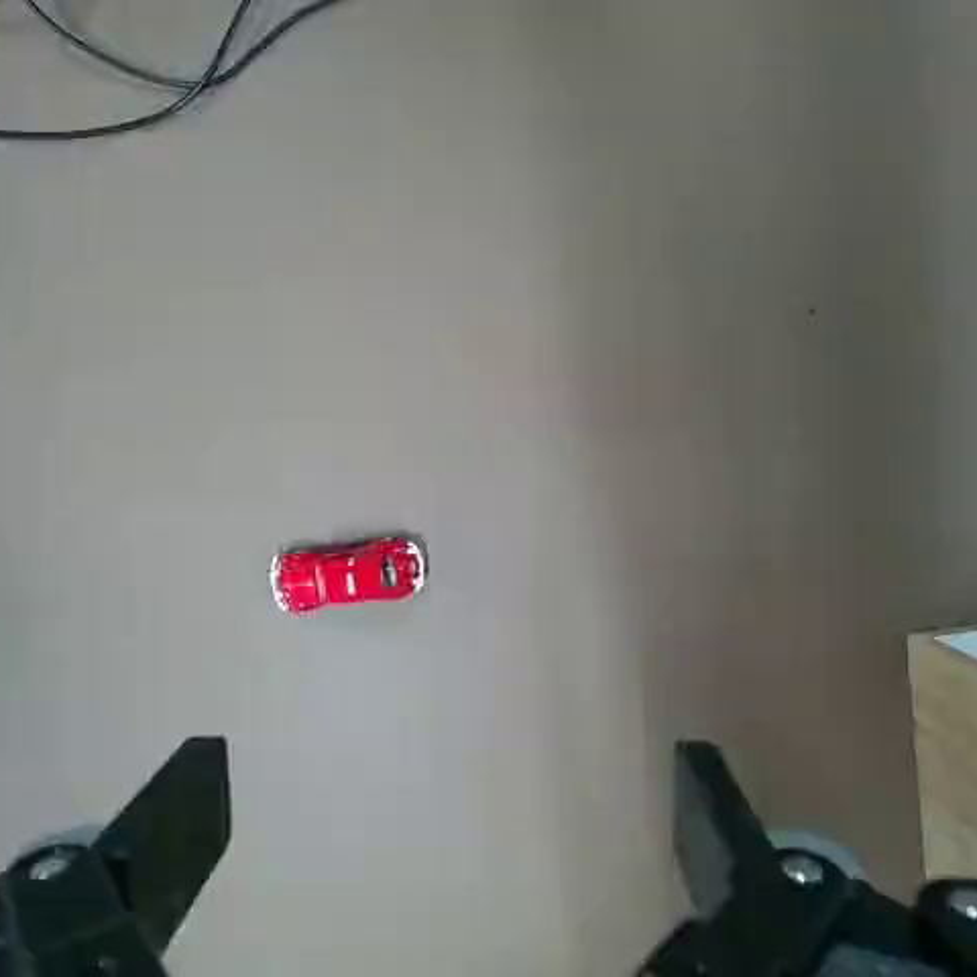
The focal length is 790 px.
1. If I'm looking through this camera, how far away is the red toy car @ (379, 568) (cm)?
59.5
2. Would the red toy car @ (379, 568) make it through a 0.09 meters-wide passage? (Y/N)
Y
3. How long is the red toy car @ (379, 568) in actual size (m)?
0.119
